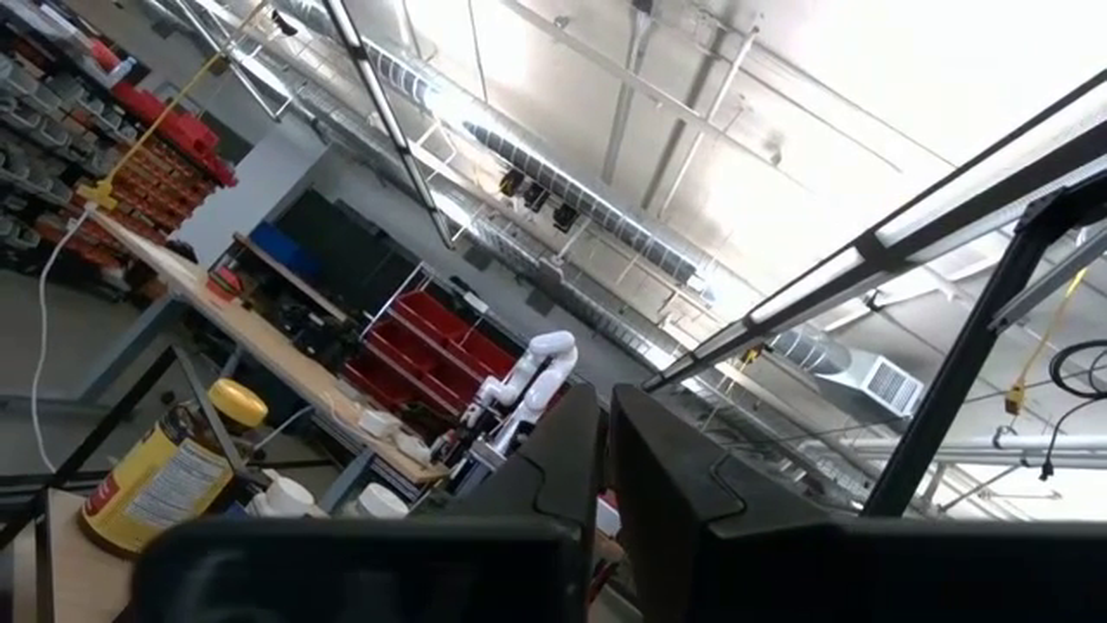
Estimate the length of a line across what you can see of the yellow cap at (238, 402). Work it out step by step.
Real size ≈ 4.6 cm
Opposite edges: (212, 388), (263, 417)
Size in the image = √((263 − 212)² + (417 − 388)²) = 59 px
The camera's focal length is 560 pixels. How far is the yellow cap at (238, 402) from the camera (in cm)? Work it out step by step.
Distance = focal length × real size / size in the image = 560 × 4.6 / 59 = 43.7 cm
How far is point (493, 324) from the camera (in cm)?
496.6
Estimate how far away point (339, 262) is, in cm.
486.9
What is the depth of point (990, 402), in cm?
300.5
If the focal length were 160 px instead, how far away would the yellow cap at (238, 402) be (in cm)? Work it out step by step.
Distance = focal length × real size / size in the image = 160 × 4.6 / 59 = 12.5 cm
